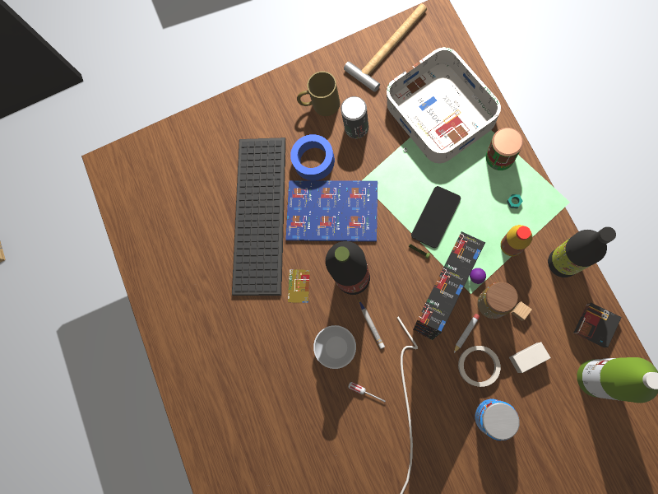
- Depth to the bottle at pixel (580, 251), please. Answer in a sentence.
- That's 120 centimetres.
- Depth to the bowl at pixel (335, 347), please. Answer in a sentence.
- That's 141 centimetres.
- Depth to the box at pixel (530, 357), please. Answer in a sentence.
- That's 131 centimetres.
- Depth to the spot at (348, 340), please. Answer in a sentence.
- That's 141 centimetres.
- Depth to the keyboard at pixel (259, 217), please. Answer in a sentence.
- That's 150 centimetres.
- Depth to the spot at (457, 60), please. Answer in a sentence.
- That's 147 centimetres.
